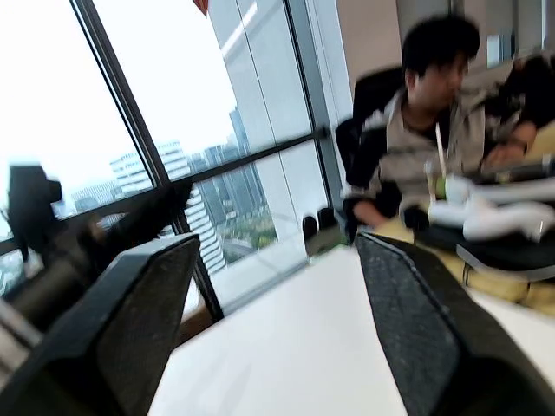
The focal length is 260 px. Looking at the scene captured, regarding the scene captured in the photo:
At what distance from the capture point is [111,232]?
194mm

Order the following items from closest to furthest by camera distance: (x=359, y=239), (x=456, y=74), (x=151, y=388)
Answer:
(x=151, y=388) → (x=359, y=239) → (x=456, y=74)

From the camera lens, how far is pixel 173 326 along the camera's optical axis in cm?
7.8

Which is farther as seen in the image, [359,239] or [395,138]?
[395,138]

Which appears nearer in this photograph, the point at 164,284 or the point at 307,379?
the point at 164,284

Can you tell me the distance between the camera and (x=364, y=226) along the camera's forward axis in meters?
1.099

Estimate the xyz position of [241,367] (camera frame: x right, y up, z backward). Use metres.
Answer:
(-0.055, -0.222, -0.409)

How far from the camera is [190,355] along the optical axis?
18.31 inches

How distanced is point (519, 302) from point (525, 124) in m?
0.900

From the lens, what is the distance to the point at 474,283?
447 mm

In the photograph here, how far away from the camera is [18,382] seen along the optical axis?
0.043 meters

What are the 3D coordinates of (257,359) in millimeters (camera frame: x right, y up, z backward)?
(-31, -213, -414)

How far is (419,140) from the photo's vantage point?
37.99 inches

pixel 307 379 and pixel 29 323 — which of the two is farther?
pixel 307 379

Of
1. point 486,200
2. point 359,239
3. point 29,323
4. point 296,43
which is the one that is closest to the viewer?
point 359,239

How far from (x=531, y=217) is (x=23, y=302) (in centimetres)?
66.3

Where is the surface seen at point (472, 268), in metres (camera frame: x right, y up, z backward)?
(0.355, -0.082, -0.481)

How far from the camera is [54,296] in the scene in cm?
16.7

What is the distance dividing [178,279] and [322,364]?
1.165 ft

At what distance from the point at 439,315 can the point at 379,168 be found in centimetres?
108.0

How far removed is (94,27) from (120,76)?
8.54 inches

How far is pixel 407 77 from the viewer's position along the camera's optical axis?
94.6 cm

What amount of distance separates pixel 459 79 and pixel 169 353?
115.0cm
